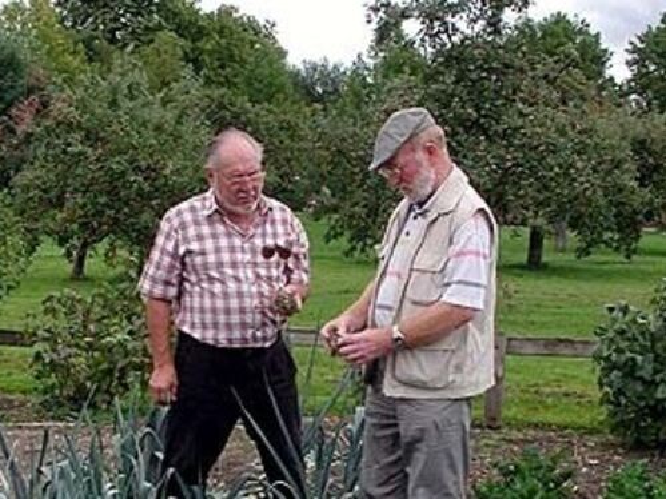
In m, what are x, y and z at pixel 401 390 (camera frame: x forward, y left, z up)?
(3.90, -0.20, -0.41)

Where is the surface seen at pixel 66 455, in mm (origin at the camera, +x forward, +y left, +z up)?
(4636, 923, -713)

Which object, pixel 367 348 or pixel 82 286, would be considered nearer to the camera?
pixel 367 348

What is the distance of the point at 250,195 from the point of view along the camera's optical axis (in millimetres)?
4312

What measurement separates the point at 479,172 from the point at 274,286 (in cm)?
345

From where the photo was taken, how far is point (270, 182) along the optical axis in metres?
17.4

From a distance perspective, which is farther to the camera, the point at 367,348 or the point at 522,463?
the point at 522,463

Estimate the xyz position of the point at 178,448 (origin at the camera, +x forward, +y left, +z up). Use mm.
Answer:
(4511, 520, -670)

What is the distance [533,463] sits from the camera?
16.8 ft

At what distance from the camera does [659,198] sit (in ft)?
79.6

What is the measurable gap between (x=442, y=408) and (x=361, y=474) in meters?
0.58

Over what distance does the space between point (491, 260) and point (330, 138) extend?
8.72 metres

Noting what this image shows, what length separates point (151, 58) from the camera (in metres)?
35.5

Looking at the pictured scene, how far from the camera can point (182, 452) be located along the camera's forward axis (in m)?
4.50

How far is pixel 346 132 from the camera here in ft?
37.4

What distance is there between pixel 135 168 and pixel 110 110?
4.13 feet

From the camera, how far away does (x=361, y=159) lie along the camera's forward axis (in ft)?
30.2

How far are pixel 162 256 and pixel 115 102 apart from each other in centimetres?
941

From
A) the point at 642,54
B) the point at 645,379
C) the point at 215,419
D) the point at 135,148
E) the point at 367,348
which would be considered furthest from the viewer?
the point at 642,54

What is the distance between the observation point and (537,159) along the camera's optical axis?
25.8ft

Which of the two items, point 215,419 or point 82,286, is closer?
point 215,419

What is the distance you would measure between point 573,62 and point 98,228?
548 centimetres

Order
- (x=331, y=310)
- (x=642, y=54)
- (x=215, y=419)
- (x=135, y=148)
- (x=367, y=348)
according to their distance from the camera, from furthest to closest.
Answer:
(x=642, y=54) > (x=331, y=310) > (x=135, y=148) > (x=215, y=419) > (x=367, y=348)
